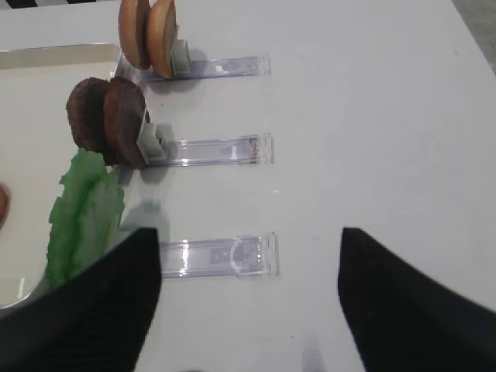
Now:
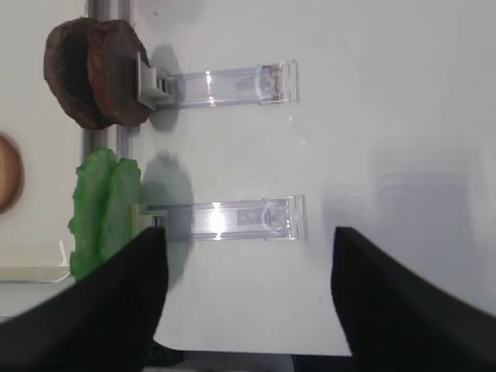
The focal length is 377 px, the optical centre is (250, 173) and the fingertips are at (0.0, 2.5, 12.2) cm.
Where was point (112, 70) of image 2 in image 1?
[124, 110]
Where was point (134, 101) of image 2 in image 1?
[134, 141]
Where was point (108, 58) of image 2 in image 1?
[122, 98]
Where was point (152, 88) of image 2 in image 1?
[151, 136]
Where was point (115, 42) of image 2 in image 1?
[129, 92]
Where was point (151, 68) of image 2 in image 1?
[153, 123]
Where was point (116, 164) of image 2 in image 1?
[99, 177]
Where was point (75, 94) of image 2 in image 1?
[87, 125]
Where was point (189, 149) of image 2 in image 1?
[172, 199]
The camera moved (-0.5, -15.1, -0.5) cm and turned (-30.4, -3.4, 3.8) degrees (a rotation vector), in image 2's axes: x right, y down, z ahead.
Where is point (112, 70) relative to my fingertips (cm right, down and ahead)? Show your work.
In image 1: (124, 110)
Lens distortion: small
Corrected for the turn = (124, 110) rotated by (30.4, 3.4, -3.8) degrees = (106, -126)
Disparity in y = -126 - 70 = -196 px
Pixels from centre = -126 - 173 = -299 px
Depth = (focal length * move down - pixels from centre * move ahead) / disparity = (377 * (-15.1) - (-299) * (-0.5)) / (-196) = (-5692.7 - 149.5) / (-196) = -5842.2 / (-196) = 29.8 cm
Right of the camera = (x - centre x) * depth / focal length = (112 - 250) * 29.8 / 377 = -10.9 cm
Down from the camera = (y - centre y) * depth / focal length = (70 - 173) * 29.8 / 377 = -8.1 cm
Offset = (right, down, depth) - fingertips = (-10.9, -8.1, 29.8) - (0.0, 2.5, 12.2) = (-10.9, -10.6, 17.6) cm
Between the fingers? no
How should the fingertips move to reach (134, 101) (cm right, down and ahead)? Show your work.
In image 1: (134, 141)
Lens distortion: small
Corrected for the turn = (134, 141) rotated by (30.4, 3.4, -3.8) degrees = (127, -81)
Disparity in y = -81 - 101 = -182 px
Pixels from centre = -81 - 173 = -254 px
Depth = (focal length * move down - pixels from centre * move ahead) / disparity = (377 * (-15.1) - (-254) * (-0.5)) / (-182) = (-5692.7 - 127) / (-182) = -5819.7 / (-182) = 32.0 cm
Right of the camera = (x - centre x) * depth / focal length = (134 - 250) * 32.0 / 377 = -9.8 cm
Down from the camera = (y - centre y) * depth / focal length = (101 - 173) * 32.0 / 377 = -6.1 cm
Offset = (right, down, depth) - fingertips = (-9.8, -6.1, 32.0) - (0.0, 2.5, 12.2) = (-9.8, -8.6, 19.8) cm
Between the fingers? no
